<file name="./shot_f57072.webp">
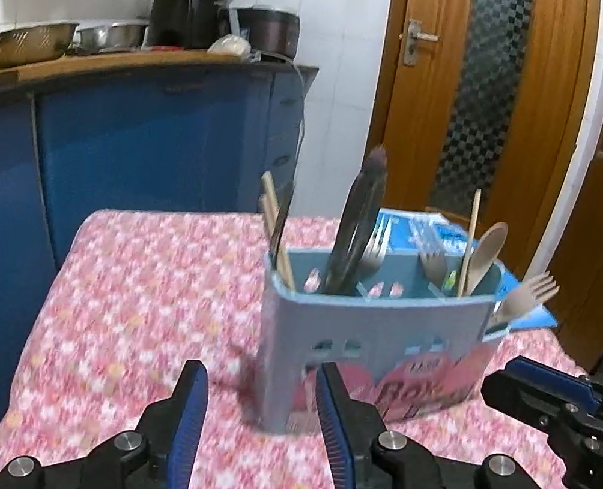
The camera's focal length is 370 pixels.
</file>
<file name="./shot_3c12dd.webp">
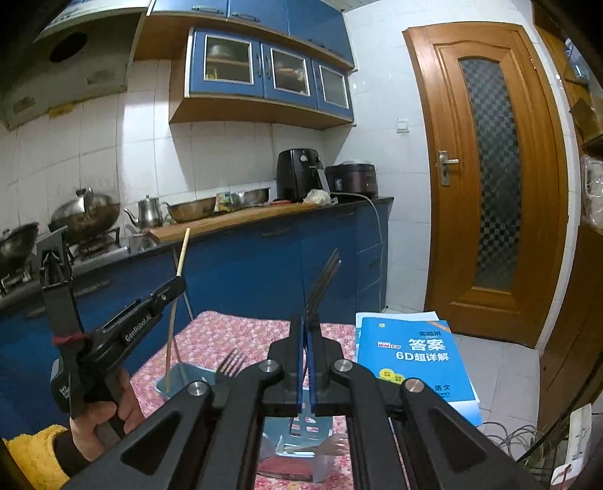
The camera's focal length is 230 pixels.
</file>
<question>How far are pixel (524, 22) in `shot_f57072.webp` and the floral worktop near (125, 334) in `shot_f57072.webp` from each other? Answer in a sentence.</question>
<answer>The vector from pixel (524, 22) in `shot_f57072.webp` to the floral worktop near (125, 334) in `shot_f57072.webp` has a length of 159.6 cm.</answer>
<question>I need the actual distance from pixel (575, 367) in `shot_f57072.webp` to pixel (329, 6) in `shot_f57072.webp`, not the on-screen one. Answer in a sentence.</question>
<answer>The real-world distance between pixel (575, 367) in `shot_f57072.webp` and pixel (329, 6) in `shot_f57072.webp` is approximately 150.0 cm.</answer>
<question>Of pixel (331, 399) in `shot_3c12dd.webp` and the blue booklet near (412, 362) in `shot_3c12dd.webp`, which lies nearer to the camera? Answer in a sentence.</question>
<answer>Looking at pixel (331, 399) in `shot_3c12dd.webp` and the blue booklet near (412, 362) in `shot_3c12dd.webp`, the camera sits closer to pixel (331, 399) in `shot_3c12dd.webp`.</answer>
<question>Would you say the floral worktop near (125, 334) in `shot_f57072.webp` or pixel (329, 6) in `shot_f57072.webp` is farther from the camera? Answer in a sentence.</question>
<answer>Ranking the floral worktop near (125, 334) in `shot_f57072.webp` and pixel (329, 6) in `shot_f57072.webp` by depth, the farther comes out as pixel (329, 6) in `shot_f57072.webp`.</answer>
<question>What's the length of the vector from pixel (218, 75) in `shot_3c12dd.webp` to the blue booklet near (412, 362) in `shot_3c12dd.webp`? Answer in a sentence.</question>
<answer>The distance of pixel (218, 75) in `shot_3c12dd.webp` from the blue booklet near (412, 362) in `shot_3c12dd.webp` is about 115.6 cm.</answer>
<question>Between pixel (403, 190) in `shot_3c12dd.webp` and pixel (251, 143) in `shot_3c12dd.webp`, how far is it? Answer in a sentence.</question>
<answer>The estimated distance from pixel (403, 190) in `shot_3c12dd.webp` to pixel (251, 143) in `shot_3c12dd.webp` is 95.5 cm.</answer>
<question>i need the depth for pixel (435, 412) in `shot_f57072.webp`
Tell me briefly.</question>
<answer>From the lens, pixel (435, 412) in `shot_f57072.webp` is about 26.4 cm away.</answer>
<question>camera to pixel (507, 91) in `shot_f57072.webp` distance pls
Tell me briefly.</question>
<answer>Measured from the camera, pixel (507, 91) in `shot_f57072.webp` is 119.5 cm away.</answer>
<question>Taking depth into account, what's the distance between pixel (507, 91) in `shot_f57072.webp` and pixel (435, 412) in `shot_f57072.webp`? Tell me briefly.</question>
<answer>Straight-line distance, pixel (507, 91) in `shot_f57072.webp` to pixel (435, 412) in `shot_f57072.webp`: 137.9 cm.</answer>
